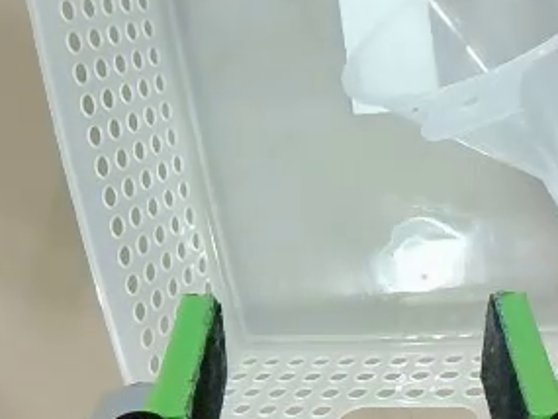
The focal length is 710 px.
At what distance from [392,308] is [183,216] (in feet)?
0.334

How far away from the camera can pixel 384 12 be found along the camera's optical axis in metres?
0.276

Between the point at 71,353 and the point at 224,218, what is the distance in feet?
0.472

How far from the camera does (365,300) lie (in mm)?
320

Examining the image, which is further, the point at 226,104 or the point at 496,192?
the point at 226,104

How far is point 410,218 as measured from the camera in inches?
11.81

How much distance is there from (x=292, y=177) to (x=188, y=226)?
5.1 cm

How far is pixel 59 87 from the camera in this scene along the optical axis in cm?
25.0

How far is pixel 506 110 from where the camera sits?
26.9 centimetres

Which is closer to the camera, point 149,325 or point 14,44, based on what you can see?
point 149,325

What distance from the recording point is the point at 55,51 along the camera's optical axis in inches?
9.74

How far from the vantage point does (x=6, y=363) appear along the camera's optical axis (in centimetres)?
43.0

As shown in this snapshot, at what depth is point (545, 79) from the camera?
25.7 centimetres

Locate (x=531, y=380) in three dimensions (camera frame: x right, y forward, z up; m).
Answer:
(0.041, 0.111, -0.029)

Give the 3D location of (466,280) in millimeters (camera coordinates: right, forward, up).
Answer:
(80, 299, -32)

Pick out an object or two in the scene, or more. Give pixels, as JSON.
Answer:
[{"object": "clear funnel", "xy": [525, 69]}]

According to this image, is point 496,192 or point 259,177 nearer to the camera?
point 496,192

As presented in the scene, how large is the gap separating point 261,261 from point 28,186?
140 millimetres
